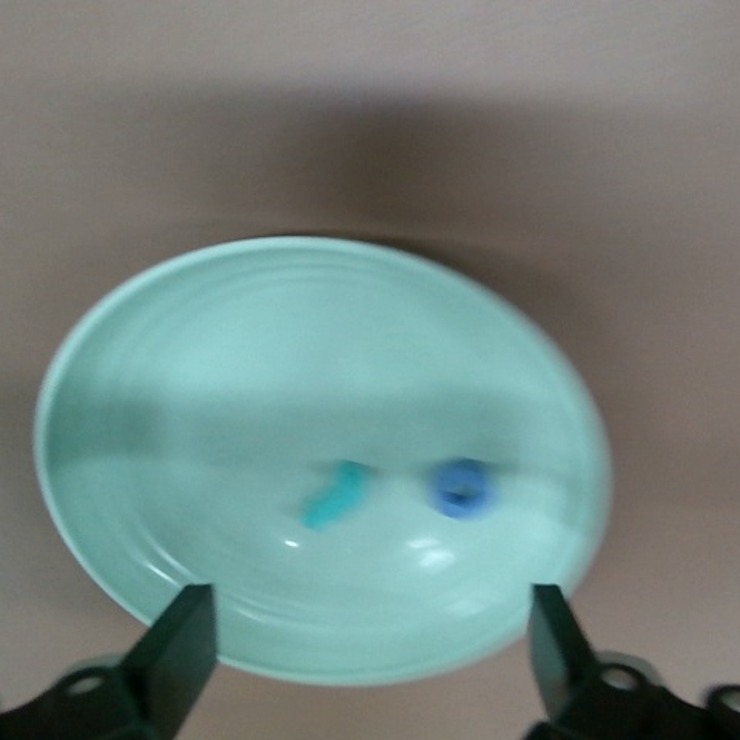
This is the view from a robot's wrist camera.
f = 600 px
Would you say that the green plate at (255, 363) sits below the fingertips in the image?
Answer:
No.
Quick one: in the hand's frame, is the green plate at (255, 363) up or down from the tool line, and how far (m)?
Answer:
0.063 m up.
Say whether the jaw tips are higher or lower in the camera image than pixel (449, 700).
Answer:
Higher.
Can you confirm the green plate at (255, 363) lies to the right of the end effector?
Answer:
No.
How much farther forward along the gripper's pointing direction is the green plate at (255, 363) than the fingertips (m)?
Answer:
0.053 m forward.
